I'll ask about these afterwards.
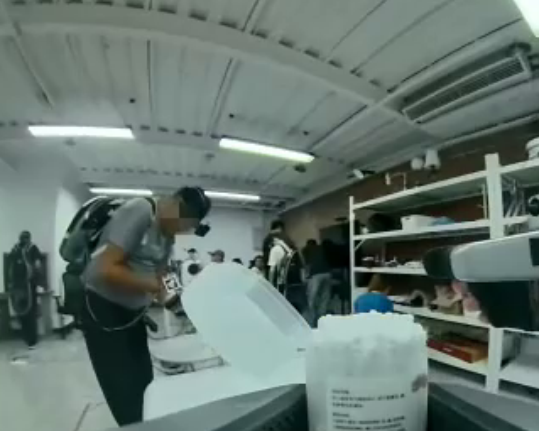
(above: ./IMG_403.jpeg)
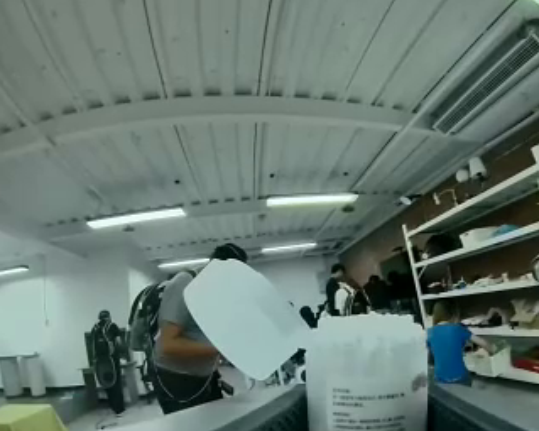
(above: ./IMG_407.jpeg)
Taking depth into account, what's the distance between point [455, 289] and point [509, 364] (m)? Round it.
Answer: 1.0
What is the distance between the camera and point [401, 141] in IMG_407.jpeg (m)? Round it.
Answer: 2.9
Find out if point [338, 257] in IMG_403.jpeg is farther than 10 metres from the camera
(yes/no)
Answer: No
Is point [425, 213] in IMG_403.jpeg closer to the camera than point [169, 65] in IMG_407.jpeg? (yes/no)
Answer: No
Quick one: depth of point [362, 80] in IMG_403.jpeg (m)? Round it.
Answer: 2.5
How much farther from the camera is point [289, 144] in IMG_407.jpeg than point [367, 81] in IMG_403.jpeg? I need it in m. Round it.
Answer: 0.5
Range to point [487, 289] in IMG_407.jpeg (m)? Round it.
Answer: 1.8
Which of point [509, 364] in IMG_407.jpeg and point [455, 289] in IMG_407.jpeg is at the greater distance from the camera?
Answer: point [455, 289] in IMG_407.jpeg
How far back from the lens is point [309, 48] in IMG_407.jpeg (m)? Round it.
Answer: 1.9
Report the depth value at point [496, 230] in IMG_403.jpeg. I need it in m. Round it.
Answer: 1.6
